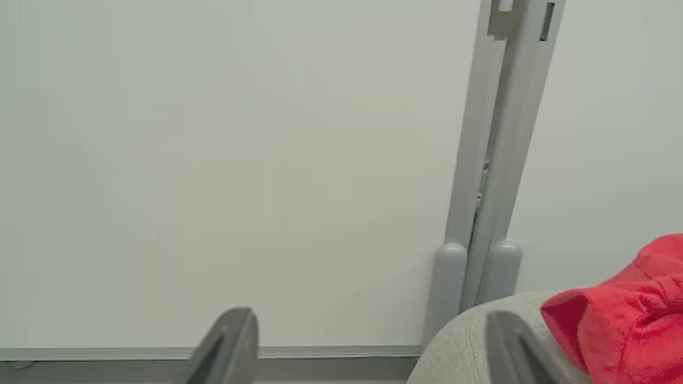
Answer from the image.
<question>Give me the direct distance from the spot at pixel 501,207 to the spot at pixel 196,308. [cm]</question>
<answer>38.1</answer>
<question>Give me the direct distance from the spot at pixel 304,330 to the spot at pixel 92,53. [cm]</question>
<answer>38.7</answer>
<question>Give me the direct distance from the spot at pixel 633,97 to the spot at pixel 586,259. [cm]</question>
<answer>20.0</answer>
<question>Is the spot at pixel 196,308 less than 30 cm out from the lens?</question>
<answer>No.</answer>
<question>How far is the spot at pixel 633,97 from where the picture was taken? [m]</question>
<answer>0.618</answer>
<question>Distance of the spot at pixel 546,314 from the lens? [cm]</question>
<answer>33.1</answer>
